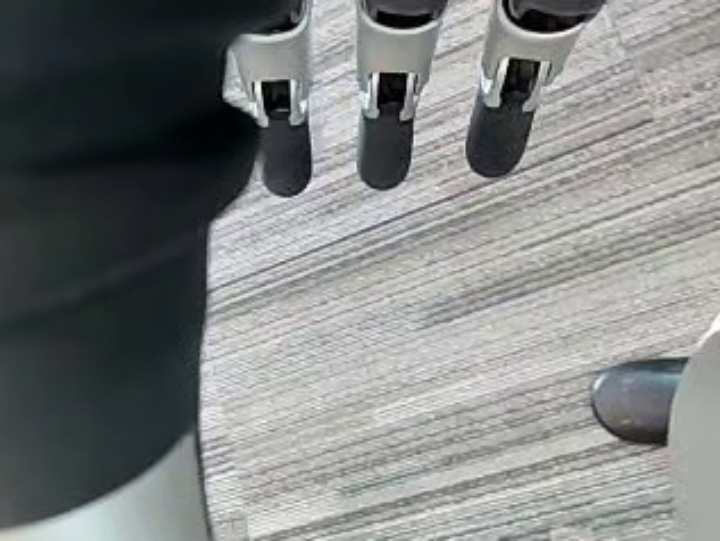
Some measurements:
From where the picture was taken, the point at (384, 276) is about 25.1 inches away.
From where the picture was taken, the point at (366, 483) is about 24.6 inches away.
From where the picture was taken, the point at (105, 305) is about 2.1 inches away.
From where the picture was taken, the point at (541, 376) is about 23.2 inches away.
